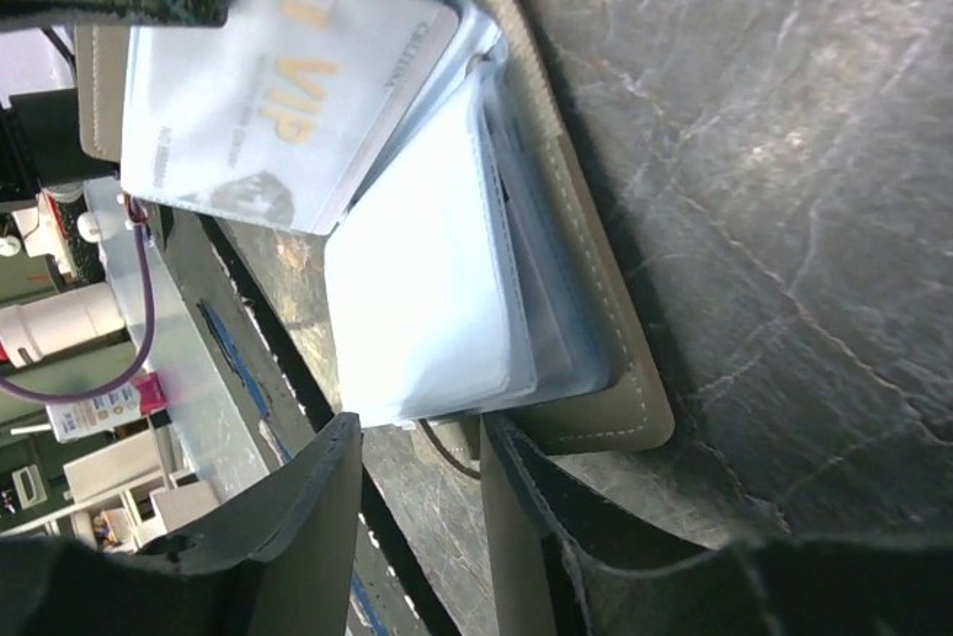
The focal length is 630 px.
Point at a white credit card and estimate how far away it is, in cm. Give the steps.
Position in the image: (268, 98)
Endpoints: (124, 117), (400, 117)
Size in pixels = 400 - 124 = 276 px
Physical size ~ 6.0 cm
Distance = focal length * physical size / size in pixels = 630 * 6.0 / 276 = 13.7 cm
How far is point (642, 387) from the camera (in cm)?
11.2
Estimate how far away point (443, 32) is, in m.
0.128
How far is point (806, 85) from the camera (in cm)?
8.0
